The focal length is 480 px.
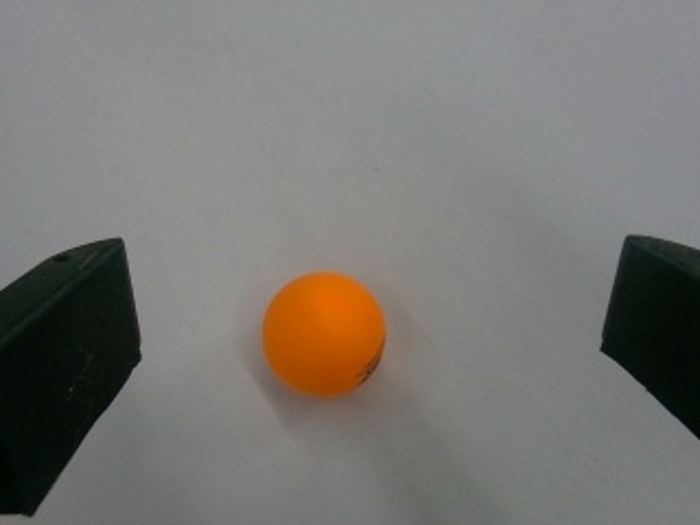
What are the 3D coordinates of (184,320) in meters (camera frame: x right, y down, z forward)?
(-0.061, 0.021, 0.173)

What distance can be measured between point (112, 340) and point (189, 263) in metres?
0.106

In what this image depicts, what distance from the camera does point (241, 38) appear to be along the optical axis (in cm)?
23.1

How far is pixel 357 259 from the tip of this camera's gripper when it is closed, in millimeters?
76

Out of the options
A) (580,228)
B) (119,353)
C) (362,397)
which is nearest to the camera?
(119,353)

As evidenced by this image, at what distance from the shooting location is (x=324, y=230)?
7.56 inches

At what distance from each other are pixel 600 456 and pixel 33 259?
0.719ft

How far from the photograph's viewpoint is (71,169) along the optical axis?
19.5 centimetres

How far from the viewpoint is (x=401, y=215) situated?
0.647 feet

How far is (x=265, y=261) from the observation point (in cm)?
18.5

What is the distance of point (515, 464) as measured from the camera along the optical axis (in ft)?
0.528

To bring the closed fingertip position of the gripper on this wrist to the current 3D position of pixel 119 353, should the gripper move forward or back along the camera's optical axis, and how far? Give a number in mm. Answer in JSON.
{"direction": "back", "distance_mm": 31}

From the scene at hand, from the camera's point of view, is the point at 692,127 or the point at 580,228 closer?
the point at 580,228

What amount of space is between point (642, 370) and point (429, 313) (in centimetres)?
9.9

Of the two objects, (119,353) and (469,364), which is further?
(469,364)

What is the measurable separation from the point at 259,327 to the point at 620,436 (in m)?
0.133

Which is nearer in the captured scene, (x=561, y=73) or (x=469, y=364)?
(x=469, y=364)

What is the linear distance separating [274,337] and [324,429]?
4.1 centimetres

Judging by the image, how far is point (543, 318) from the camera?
18.3 centimetres

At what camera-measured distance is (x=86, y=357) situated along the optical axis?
7.2cm

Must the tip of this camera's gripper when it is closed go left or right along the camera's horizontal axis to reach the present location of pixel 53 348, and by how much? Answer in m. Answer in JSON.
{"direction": "left", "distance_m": 0.047}

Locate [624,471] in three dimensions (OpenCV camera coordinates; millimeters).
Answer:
(93, 71, 163)

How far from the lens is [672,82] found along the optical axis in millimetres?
236

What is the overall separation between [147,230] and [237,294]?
46 millimetres

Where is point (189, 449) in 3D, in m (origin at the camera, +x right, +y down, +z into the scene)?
(-0.054, 0.062, 0.156)

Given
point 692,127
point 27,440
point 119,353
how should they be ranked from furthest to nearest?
1. point 692,127
2. point 119,353
3. point 27,440

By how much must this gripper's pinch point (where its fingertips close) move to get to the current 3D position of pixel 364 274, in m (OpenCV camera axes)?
(0.000, -0.004, 0.073)
